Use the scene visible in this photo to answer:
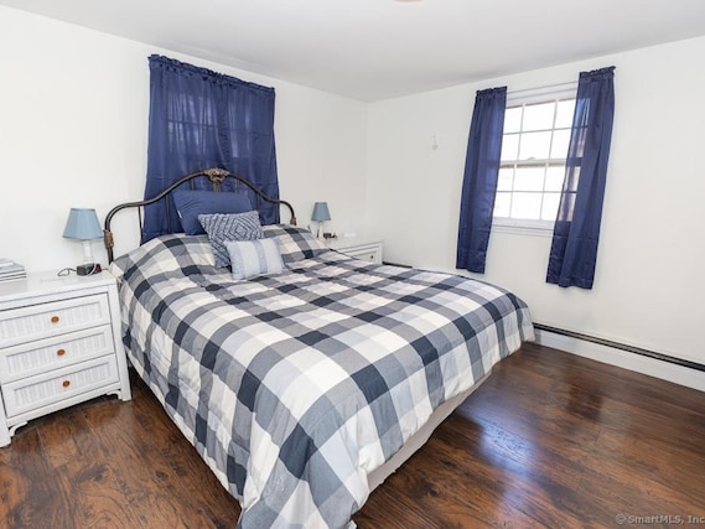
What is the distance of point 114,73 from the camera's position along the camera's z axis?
2.39 m

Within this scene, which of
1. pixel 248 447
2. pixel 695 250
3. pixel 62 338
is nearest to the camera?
pixel 248 447

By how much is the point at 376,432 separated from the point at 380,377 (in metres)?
0.18

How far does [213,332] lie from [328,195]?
2650mm

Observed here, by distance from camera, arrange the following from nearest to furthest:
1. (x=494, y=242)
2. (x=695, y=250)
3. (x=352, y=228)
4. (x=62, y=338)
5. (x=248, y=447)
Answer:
(x=248, y=447) → (x=62, y=338) → (x=695, y=250) → (x=494, y=242) → (x=352, y=228)

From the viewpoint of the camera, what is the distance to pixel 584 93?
269cm

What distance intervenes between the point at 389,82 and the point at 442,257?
1.77 meters

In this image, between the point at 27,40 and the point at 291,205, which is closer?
the point at 27,40

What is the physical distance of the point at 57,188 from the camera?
2.25m

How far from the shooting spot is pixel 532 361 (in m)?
2.83

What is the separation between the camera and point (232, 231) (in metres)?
2.54

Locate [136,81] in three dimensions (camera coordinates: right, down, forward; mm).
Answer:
(-1503, -1278, 2488)

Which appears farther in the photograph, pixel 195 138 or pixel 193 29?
pixel 195 138

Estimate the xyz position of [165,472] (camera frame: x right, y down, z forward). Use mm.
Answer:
(-863, 960, 1649)

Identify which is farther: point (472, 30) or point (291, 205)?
point (291, 205)

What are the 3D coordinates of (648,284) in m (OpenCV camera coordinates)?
(2.16, 0.14, 2.64)

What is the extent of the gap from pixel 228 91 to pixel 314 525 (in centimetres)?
298

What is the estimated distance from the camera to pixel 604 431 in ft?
6.57

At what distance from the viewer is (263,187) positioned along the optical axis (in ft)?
10.7

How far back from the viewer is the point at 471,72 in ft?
9.99

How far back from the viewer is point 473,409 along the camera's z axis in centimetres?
220

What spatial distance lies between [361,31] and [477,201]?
68.9 inches

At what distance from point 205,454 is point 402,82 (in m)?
3.27
